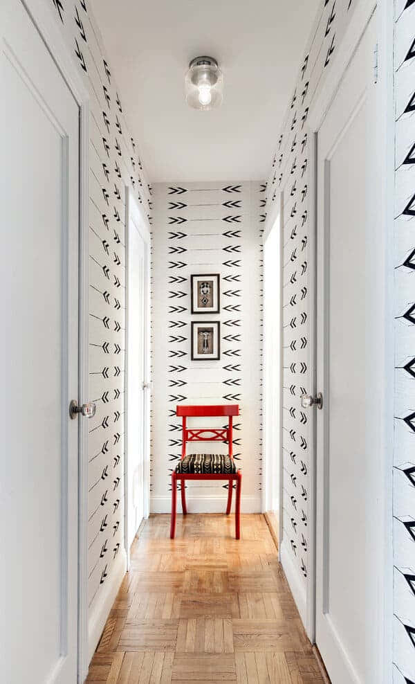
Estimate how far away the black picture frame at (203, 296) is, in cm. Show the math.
Endpoints: (205, 274), (205, 313)
Physical span ≈ 30.6 cm
Span in pixels = 313 - 274 = 39 px
Focal length ≈ 470 px
Distance from the camera = focal length · physical span / span in pixels = 470 · 30.6 / 39 = 368.8 cm
